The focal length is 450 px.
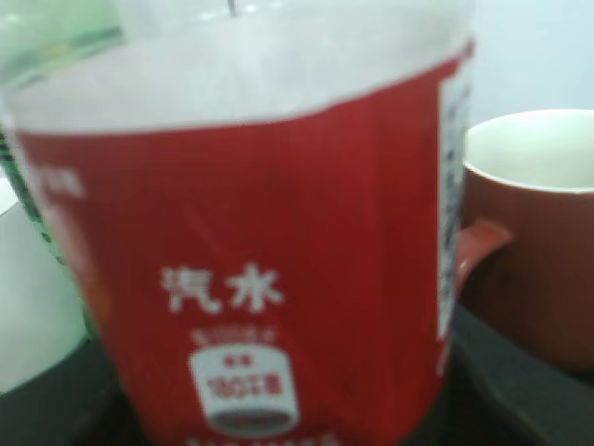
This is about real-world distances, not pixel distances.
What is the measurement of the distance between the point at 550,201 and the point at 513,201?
0.036 feet

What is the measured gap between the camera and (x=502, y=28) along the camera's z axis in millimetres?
281

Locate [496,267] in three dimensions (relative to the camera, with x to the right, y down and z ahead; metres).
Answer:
(0.071, 0.022, 0.166)

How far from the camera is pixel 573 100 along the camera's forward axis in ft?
1.00

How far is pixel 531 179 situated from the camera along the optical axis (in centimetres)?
20.6

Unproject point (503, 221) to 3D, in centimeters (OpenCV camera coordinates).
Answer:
(7.0, 0.5, 15.6)

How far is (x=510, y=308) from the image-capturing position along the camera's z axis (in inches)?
6.62

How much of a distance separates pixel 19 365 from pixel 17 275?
0.138 feet

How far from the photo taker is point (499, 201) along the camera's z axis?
0.509ft

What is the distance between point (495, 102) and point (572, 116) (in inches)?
4.26

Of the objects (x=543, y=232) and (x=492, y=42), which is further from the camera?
(x=492, y=42)

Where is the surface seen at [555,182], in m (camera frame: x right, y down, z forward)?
(0.113, -0.010, 0.203)

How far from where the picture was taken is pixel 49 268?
235 mm

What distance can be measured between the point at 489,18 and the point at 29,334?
308 millimetres

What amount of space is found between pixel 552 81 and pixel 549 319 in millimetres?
197

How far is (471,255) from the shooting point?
150mm

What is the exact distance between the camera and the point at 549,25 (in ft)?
0.92

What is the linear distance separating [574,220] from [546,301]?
0.03 metres

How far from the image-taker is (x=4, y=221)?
21.4cm
